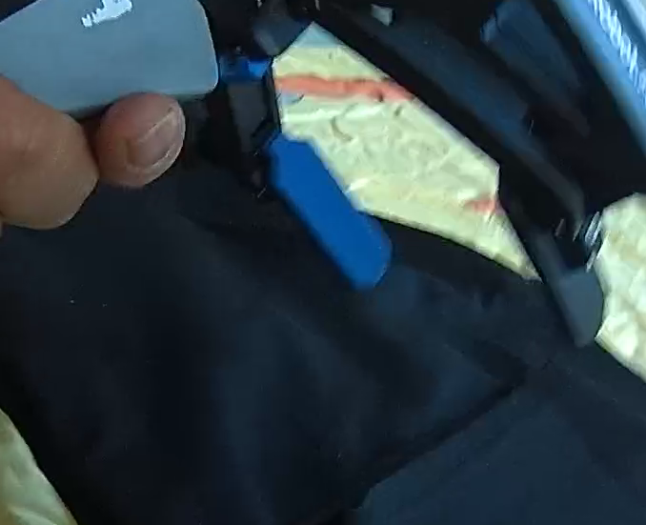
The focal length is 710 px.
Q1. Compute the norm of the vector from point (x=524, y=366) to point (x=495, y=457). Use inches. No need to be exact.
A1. ~2 in

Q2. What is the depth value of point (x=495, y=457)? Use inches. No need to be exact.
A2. ~8 in

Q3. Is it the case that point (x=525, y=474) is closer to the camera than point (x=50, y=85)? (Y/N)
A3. N

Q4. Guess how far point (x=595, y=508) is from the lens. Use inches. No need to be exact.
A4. ~8 in

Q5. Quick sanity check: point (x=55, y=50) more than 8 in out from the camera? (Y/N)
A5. N

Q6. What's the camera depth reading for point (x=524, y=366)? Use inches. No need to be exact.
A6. ~10 in

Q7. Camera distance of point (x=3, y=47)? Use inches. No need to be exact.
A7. ~4 in

